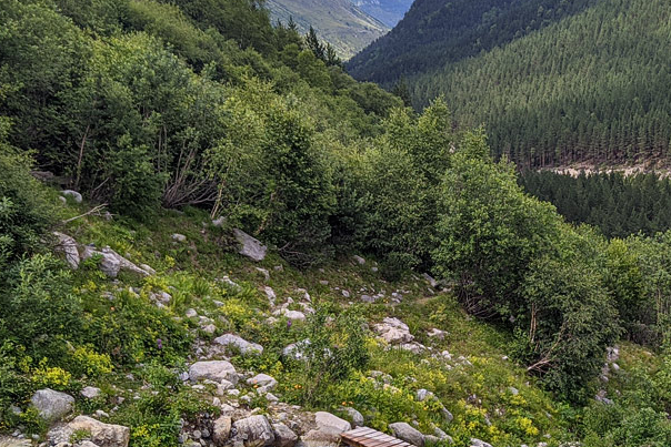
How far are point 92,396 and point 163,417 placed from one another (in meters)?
1.59

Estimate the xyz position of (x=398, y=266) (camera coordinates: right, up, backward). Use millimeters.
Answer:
(3454, -2265, -30871)

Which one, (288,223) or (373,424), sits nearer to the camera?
(373,424)

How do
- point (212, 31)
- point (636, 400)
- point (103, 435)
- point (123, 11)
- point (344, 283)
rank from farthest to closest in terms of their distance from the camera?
1. point (212, 31)
2. point (123, 11)
3. point (344, 283)
4. point (636, 400)
5. point (103, 435)

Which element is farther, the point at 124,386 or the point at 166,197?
the point at 166,197

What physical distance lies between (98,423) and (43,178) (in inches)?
569

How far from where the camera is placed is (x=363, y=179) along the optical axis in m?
32.7

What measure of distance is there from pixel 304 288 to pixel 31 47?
13685 mm

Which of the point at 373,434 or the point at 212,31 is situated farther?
the point at 212,31

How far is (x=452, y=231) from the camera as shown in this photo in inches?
1107

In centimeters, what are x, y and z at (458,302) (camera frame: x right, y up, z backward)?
(626, -396, -2924)

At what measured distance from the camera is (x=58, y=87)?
2684cm

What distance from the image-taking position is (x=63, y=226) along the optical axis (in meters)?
22.1

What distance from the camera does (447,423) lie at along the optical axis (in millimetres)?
18717

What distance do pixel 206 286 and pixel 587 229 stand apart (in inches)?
1391

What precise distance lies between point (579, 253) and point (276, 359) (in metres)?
19.8

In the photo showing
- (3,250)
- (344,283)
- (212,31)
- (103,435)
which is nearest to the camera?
(103,435)

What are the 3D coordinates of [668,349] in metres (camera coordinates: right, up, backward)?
(19.88, -7.59, -32.21)

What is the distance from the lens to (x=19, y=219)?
739 inches

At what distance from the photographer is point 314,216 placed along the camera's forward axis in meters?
29.4

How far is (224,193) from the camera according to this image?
2968 centimetres

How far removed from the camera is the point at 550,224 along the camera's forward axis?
30.9m

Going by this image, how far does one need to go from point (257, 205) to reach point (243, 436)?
14944 millimetres
